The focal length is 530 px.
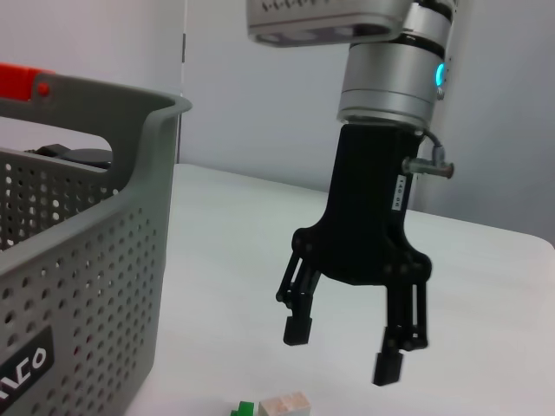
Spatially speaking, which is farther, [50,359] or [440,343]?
[440,343]

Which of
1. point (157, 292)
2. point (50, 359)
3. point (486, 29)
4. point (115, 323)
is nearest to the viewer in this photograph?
point (50, 359)

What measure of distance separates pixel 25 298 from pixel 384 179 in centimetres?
18.5

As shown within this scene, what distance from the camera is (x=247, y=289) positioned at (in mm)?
516

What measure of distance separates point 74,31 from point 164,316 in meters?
0.409

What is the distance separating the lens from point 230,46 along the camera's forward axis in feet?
2.697

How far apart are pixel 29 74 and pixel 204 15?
485 millimetres

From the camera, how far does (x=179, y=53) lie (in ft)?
2.754

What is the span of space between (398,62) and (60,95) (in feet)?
0.771

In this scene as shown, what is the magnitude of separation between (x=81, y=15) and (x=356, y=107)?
50.2 centimetres

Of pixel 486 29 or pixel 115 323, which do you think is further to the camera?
pixel 486 29

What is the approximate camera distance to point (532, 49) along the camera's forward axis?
746mm

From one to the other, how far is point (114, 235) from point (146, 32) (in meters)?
0.581

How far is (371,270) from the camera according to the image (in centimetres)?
29.8

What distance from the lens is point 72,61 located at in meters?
0.675

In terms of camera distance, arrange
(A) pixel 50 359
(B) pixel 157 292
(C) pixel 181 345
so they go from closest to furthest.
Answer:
(A) pixel 50 359 < (B) pixel 157 292 < (C) pixel 181 345

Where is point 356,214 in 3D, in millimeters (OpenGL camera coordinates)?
(48, -2, -299)

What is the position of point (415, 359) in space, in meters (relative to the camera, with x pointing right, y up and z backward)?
(0.119, -0.122, -0.439)

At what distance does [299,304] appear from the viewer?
344 millimetres

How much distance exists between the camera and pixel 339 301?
1.692 feet

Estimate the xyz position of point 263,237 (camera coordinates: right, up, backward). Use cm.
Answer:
(-1.0, -3.1, -64.3)

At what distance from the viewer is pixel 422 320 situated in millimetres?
303
